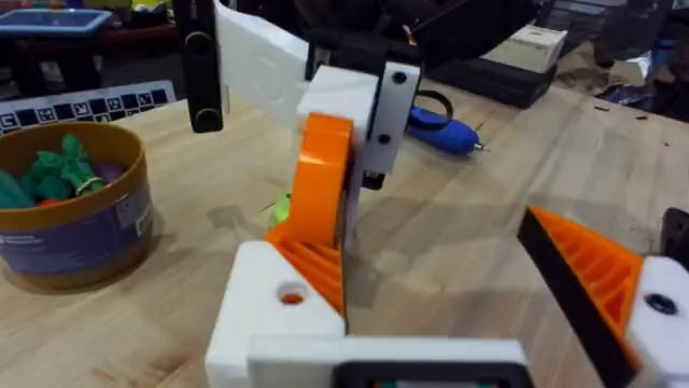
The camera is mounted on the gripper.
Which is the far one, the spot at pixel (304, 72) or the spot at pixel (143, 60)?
the spot at pixel (143, 60)
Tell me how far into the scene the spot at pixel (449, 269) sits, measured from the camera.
0.397 m
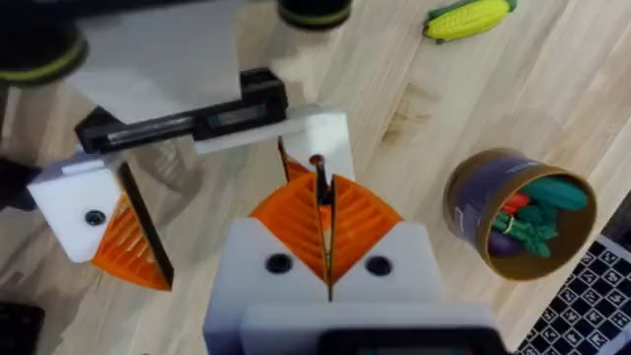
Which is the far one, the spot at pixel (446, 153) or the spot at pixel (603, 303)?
the spot at pixel (603, 303)
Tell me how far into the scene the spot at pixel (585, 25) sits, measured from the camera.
0.425 m
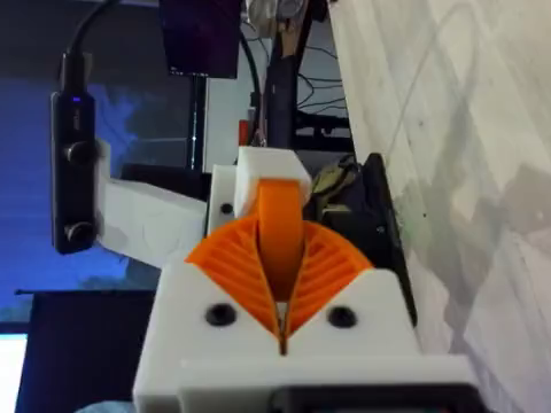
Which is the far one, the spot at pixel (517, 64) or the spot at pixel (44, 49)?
the spot at pixel (44, 49)
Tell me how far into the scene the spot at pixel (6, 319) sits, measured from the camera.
2.052 m
